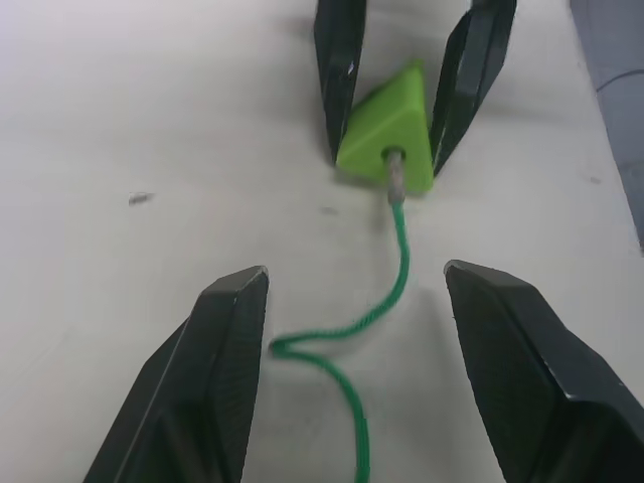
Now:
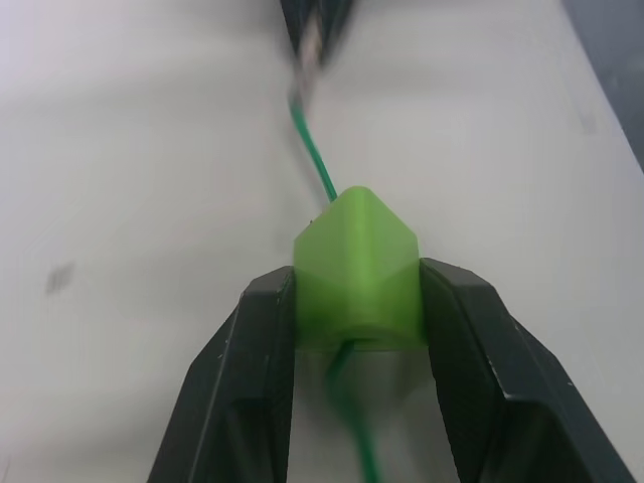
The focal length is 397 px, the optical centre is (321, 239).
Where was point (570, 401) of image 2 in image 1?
on the gripper
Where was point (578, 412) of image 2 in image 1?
on the gripper
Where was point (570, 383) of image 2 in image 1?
on the gripper
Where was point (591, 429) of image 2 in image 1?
on the gripper
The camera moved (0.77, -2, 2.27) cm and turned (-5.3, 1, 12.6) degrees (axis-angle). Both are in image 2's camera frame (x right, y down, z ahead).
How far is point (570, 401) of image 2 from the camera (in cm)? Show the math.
Same point in image 1: it moves with the camera, so can't triangulate
Depth by eye ≈ 5.8 cm
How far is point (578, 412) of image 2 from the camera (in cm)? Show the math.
Same point in image 1: it moves with the camera, so can't triangulate
Depth by eye ≈ 5.8 cm
